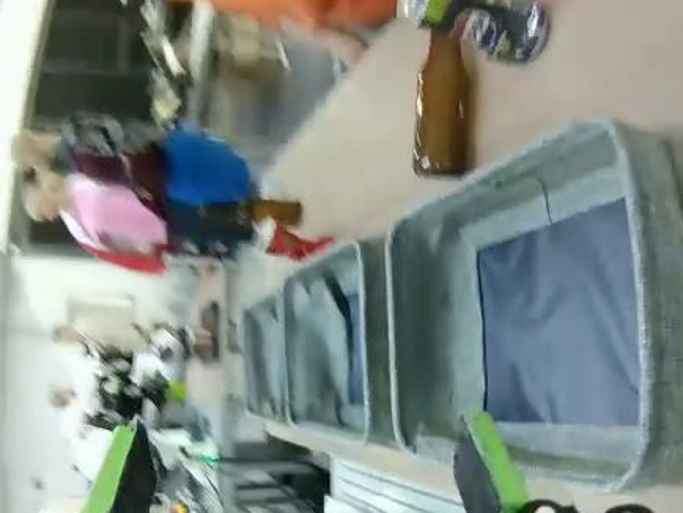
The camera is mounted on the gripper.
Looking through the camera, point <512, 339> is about 0.49 metres away.
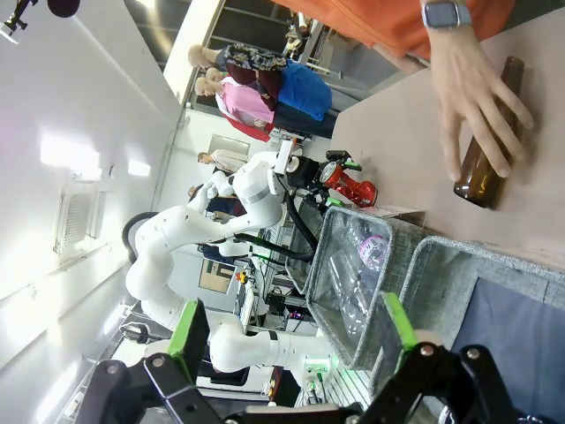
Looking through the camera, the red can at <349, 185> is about 0.66 metres away.
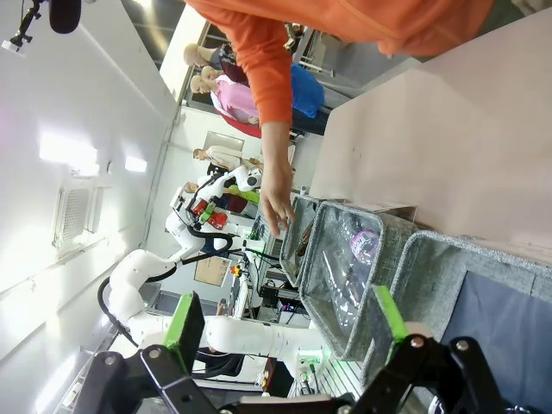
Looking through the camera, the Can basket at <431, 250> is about 0.35 metres away.
